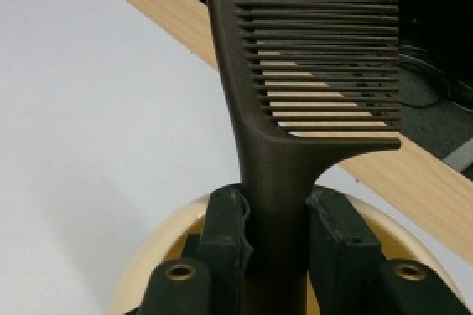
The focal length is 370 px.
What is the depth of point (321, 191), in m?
0.10
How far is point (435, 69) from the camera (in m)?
1.54
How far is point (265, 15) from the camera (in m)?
0.09
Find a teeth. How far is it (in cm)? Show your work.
Position in the image: (319, 39)
Edge pixels: (249, 62), (396, 62)
Apparent span = 396 - 249 = 147 px
Physical span ≈ 3.9 cm
Depth = focal length × physical span / apparent span = 370 × 3.9 / 147 = 9.8 cm
